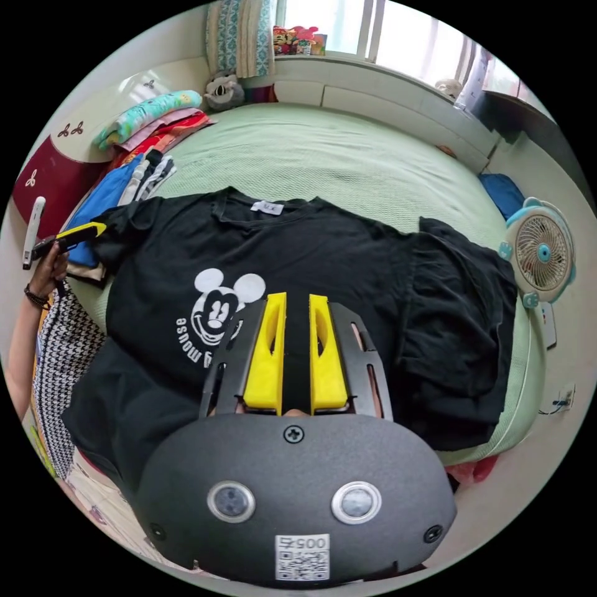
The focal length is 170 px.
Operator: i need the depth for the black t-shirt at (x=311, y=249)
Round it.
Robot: 0.25 meters
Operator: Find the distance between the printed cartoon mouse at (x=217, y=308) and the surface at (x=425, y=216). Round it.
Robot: 0.44 meters
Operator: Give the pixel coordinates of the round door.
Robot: I can't answer that: there isn't a round door in the photo.
